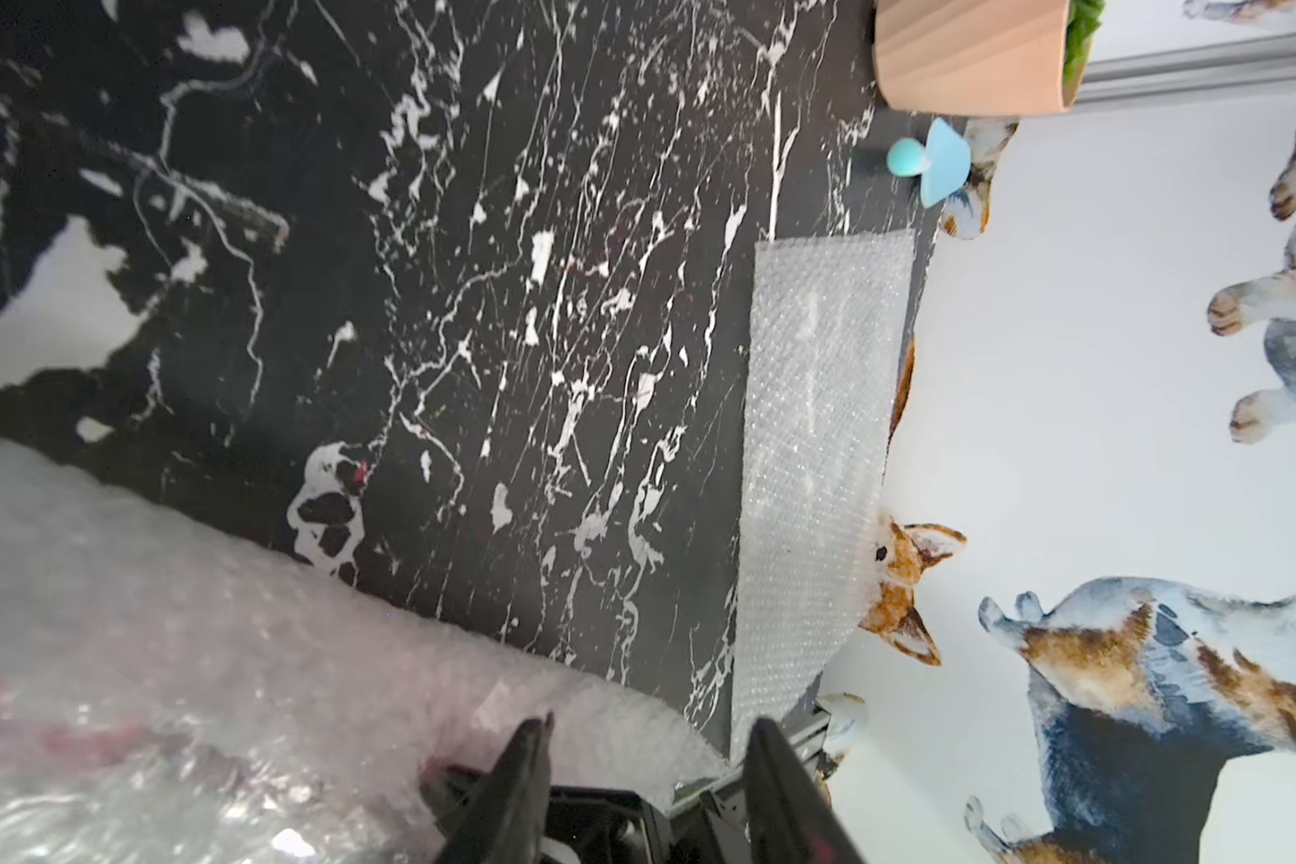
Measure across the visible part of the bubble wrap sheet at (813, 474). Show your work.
Physical span ≈ 39.6 cm
Edges: (792, 705), (836, 237)
Span in the image = √((836 − 792)² + (705 − 237)²) = 470 px
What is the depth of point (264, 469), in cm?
17.1
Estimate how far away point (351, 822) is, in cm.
14.3
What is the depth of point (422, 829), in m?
0.151
